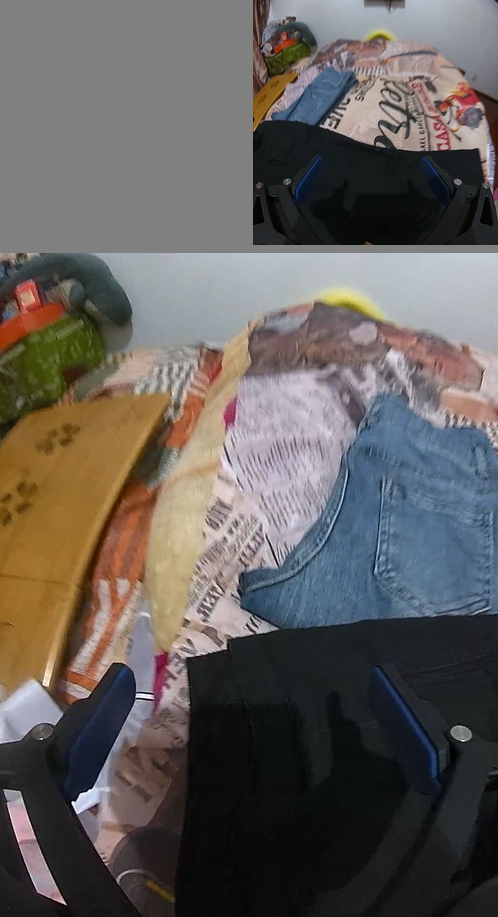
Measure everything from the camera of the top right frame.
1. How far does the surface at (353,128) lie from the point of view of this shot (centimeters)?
23.4 cm.
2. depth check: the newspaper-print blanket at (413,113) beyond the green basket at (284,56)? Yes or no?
No.
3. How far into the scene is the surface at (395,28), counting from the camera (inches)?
36.1 in.
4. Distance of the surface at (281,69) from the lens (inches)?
39.9 in.
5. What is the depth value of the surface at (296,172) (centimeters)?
15.9 cm.
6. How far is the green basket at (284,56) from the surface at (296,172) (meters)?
1.433 m.
